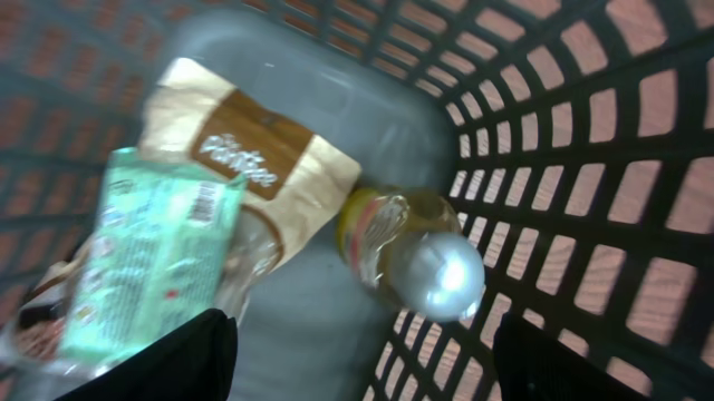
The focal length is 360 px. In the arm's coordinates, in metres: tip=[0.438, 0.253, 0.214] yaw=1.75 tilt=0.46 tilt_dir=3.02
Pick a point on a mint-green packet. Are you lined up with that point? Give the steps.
Mint-green packet: at (167, 213)
Going straight down, the gripper lands at: (322, 238)
Error right in the picture ~ -0.099 m
Error up in the picture ~ 0.022 m
Picture right, in the arm's axes = (cos(yaw), sin(yaw)) = (cos(1.75), sin(1.75)) = (-0.178, 0.984)
Picture up, in the arm's axes = (-sin(yaw), cos(yaw)) = (-0.984, -0.178)
Move = error right * picture right + error up * picture up = -0.099 * (-0.178, 0.984) + 0.022 * (-0.984, -0.178) = (-0.004, -0.101) m
New position = tip + move = (0.438, 0.253) + (-0.004, -0.101) = (0.434, 0.152) m
Distance to move = sqrt((-0.004)**2 + (-0.101)**2) = 0.101 m
Lined up (within 0.02 m)? 0.101 >= 0.02, so no
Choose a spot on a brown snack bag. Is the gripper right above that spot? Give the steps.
Brown snack bag: at (209, 128)
Going straight down, the gripper lands at: (322, 238)
Error right in the picture ~ -0.082 m
Error up in the picture ~ 0.081 m
Picture right, in the arm's axes = (cos(yaw), sin(yaw)) = (cos(1.75), sin(1.75)) = (-0.178, 0.984)
Picture up, in the arm's axes = (-sin(yaw), cos(yaw)) = (-0.984, -0.178)
Move = error right * picture right + error up * picture up = -0.082 * (-0.178, 0.984) + 0.081 * (-0.984, -0.178) = (-0.065, -0.095) m
New position = tip + move = (0.438, 0.253) + (-0.065, -0.095) = (0.373, 0.158) m
Distance to move = sqrt((-0.065)**2 + (-0.095)**2) = 0.115 m
Lined up (within 0.02 m)? 0.115 >= 0.02, so no
